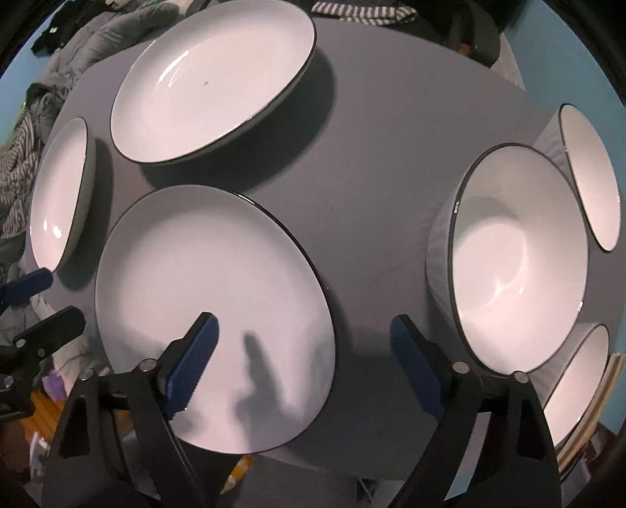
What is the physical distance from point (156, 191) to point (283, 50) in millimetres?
124

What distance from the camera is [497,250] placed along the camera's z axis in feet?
0.376

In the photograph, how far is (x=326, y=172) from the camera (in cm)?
13.5

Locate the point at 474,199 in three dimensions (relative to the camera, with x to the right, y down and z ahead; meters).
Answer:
(0.101, -0.032, 0.113)

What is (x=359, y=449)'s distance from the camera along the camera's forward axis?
0.130 meters

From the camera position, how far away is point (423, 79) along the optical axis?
124 mm

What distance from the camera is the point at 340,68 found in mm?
133

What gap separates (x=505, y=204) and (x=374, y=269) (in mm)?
96

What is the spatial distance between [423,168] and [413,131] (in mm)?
26

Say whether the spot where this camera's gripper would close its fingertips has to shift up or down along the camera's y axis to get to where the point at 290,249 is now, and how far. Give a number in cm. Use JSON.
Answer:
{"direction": "up", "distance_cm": 3.9}

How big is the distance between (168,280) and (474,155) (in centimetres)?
22.4

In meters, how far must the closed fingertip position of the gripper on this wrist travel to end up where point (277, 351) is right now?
0.029

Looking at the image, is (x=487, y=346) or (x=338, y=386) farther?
(x=338, y=386)

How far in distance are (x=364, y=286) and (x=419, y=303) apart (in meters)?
0.036

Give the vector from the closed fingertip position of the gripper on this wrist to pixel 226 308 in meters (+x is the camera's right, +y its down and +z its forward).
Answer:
(-0.049, -0.003, 0.012)

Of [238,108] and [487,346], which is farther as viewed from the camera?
[238,108]

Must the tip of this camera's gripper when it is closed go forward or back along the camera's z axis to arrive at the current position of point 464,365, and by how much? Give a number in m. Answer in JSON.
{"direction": "back", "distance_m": 0.064}

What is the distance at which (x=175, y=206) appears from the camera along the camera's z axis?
0.420ft

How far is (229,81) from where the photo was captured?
13.3 centimetres

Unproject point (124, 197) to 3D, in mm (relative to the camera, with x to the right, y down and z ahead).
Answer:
(-149, -48, 156)

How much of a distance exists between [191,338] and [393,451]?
0.166 m

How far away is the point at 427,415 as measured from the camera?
0.125m

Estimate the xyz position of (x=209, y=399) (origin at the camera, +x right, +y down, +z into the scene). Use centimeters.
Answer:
(-6.8, 10.5, 14.1)

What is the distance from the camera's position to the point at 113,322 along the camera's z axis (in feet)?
0.442
